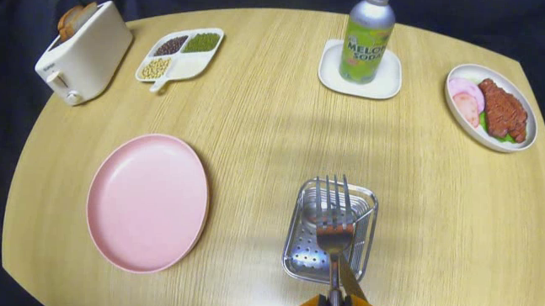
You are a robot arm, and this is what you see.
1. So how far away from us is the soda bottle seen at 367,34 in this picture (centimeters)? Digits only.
30.6
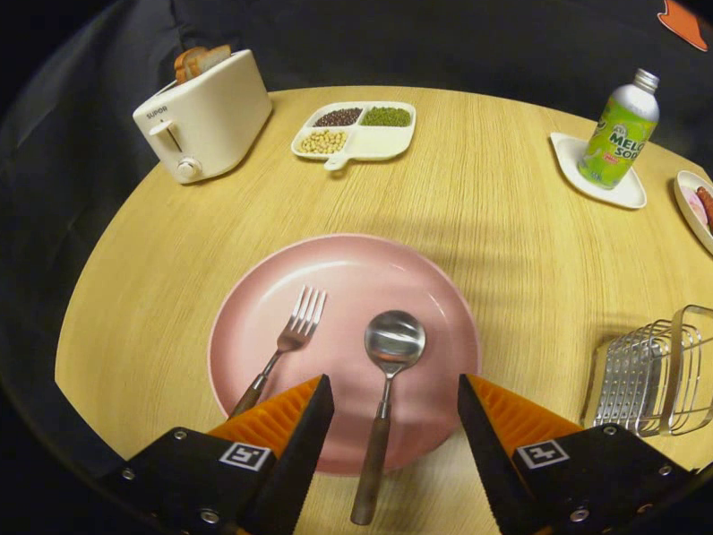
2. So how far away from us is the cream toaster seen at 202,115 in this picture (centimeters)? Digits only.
27.4
